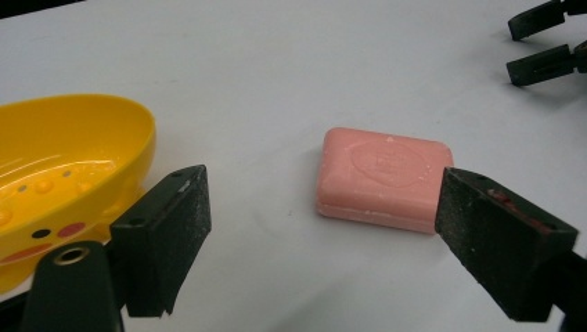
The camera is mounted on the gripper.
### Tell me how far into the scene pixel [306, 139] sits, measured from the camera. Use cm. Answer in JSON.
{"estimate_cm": 21.3}

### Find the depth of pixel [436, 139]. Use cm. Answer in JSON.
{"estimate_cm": 21.8}

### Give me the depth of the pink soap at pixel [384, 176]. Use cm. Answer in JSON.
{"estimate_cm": 16.2}

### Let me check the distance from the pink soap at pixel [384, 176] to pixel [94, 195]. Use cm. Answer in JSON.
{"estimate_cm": 13.6}

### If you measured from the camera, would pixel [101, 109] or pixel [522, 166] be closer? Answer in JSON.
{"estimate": "pixel [101, 109]"}

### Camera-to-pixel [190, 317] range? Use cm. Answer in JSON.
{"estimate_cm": 14.3}

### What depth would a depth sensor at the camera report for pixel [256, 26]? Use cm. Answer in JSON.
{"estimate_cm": 30.0}

